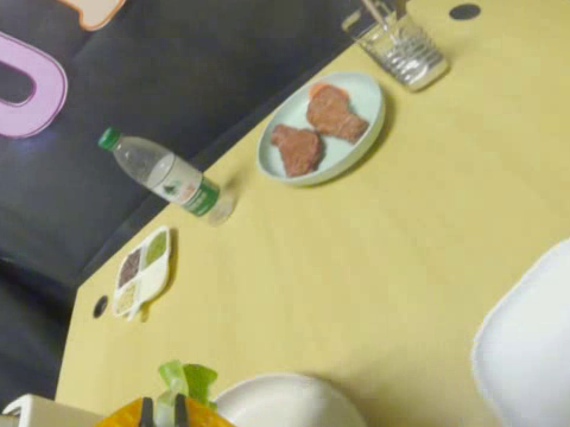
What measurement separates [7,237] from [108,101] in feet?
1.66

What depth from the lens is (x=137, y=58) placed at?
2.196 feet

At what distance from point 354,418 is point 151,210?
752mm

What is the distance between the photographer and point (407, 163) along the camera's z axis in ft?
1.43

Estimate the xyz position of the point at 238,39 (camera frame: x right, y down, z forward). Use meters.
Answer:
(-0.066, -0.390, 0.691)

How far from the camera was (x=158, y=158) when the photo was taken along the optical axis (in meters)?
0.51

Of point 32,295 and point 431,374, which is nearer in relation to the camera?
point 431,374

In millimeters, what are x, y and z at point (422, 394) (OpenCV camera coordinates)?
(117, 151, 260)

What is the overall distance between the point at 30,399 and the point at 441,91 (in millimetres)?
644

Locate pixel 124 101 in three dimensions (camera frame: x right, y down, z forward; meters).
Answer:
(-0.311, -0.272, 0.719)

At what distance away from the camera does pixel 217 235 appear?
0.60m

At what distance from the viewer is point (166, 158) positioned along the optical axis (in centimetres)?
52.1

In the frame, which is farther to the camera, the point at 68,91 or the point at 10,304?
the point at 10,304

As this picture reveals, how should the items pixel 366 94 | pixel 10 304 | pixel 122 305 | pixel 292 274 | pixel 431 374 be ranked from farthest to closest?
1. pixel 10 304
2. pixel 122 305
3. pixel 366 94
4. pixel 292 274
5. pixel 431 374

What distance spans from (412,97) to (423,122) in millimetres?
61

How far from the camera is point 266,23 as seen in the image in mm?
678

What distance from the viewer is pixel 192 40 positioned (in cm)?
67.3

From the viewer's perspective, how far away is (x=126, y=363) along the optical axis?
509 millimetres

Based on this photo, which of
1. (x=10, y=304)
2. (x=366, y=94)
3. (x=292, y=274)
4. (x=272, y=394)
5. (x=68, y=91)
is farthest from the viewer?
(x=10, y=304)

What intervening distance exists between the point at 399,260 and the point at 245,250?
23.3 cm

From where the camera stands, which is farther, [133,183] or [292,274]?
[133,183]

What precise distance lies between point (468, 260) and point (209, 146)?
63.9 centimetres

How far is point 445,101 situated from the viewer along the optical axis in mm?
447
